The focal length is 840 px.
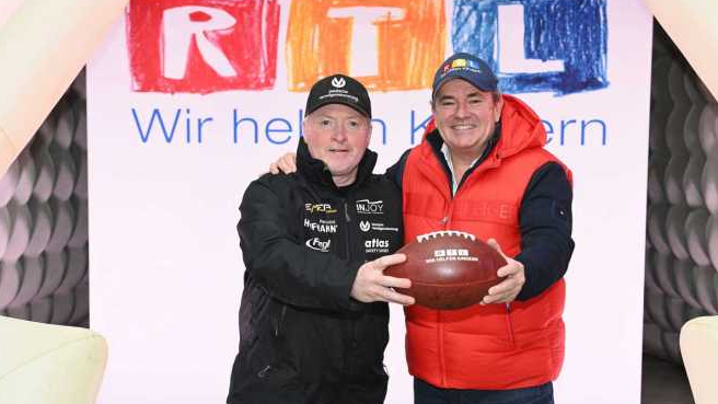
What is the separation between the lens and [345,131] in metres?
2.31

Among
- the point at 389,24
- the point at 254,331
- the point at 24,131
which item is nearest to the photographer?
the point at 254,331

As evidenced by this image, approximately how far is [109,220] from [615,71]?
8.24 feet

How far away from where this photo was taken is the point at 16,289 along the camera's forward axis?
467 cm

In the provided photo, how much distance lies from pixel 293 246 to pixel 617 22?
2430mm

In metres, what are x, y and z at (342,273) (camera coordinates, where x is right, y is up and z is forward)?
(-0.04, -0.18, 2.10)

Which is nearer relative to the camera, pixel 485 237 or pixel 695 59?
pixel 485 237

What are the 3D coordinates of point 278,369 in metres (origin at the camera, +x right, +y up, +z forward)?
(-0.21, -0.44, 2.23)

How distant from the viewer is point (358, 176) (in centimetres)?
234

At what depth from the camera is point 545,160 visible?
2350mm

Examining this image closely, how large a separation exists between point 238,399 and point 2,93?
4.50 feet

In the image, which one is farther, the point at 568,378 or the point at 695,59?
the point at 568,378

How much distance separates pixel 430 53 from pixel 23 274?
265 centimetres

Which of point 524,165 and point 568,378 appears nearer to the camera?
point 524,165

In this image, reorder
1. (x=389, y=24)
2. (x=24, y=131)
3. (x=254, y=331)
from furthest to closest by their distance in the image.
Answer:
(x=389, y=24), (x=24, y=131), (x=254, y=331)

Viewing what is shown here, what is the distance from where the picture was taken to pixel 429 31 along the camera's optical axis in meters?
3.94

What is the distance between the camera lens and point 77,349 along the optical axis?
198 cm

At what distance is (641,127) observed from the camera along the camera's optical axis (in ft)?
12.8

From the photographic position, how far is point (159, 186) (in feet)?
13.4

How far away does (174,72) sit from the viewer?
4027 mm

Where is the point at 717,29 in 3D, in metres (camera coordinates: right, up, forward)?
(1.22, 0.59, 2.86)

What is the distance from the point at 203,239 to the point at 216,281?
0.22 m

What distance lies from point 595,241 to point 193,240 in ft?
6.33
